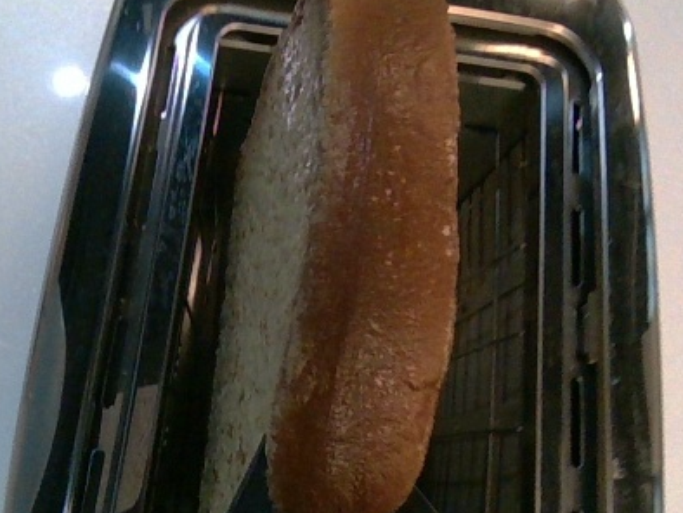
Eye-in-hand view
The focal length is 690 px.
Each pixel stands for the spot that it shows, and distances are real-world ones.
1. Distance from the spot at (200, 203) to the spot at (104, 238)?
Around 2.8 cm.
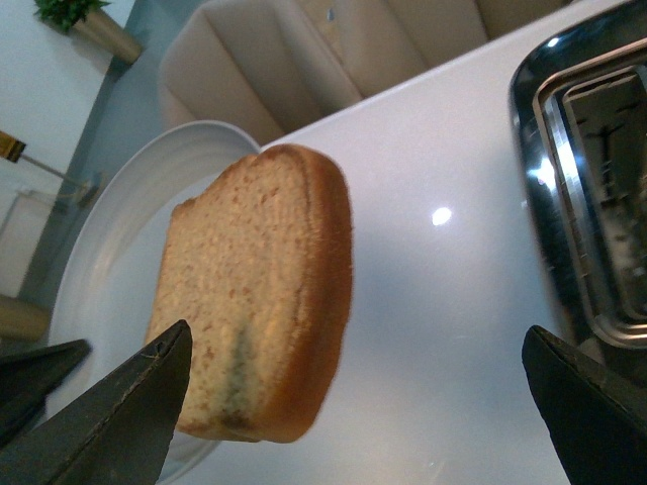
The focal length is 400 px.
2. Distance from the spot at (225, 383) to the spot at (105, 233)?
Around 22.0 cm.
